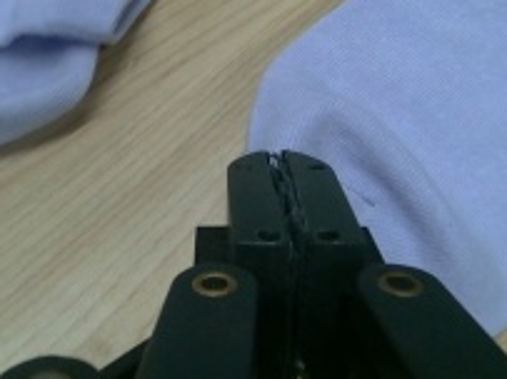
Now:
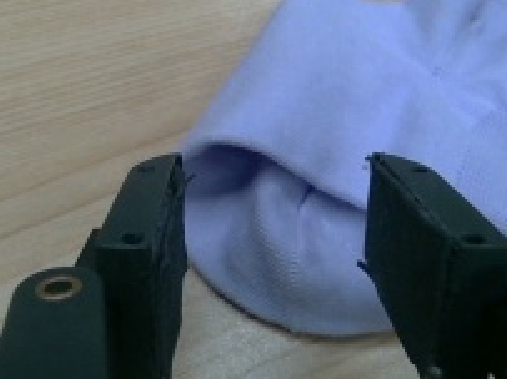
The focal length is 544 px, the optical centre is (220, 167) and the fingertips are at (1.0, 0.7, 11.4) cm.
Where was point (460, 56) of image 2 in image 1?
out of view
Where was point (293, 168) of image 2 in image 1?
out of view
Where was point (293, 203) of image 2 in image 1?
out of view
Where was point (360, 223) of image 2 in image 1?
[8, 59]
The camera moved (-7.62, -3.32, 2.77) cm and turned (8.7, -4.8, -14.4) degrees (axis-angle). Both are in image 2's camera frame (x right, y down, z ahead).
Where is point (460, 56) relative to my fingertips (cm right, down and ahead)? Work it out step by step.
Same point in image 1: out of view, so can't triangulate
Depth ≈ 15.7 cm
Right of the camera = (x - centre x) × depth / focal length = (460 - 220) × 15.7 / 544 = 6.9 cm
Down from the camera = (y - centre y) × depth / focal length = (56 - 167) × 15.7 / 544 = -3.2 cm
Offset = (right, down, depth) - fingertips = (6.9, -3.2, 15.7) - (1.0, 0.7, 11.4) = (5.9, -3.9, 4.3) cm
If I closed now, would that point be between the fingertips? no
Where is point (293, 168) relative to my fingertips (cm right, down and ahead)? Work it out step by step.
Same point in image 1: out of view, so can't triangulate
Depth ≈ 12.4 cm
Right of the camera = (x - centre x) × depth / focal length = (293 - 220) × 12.4 / 544 = 1.7 cm
Down from the camera = (y - centre y) × depth / focal length = (168 - 167) × 12.4 / 544 = 0.0 cm
Offset = (right, down, depth) - fingertips = (1.7, 0.0, 12.4) - (1.0, 0.7, 11.4) = (0.7, -0.7, 1.0) cm
If I closed now, would that point be between the fingertips? maybe
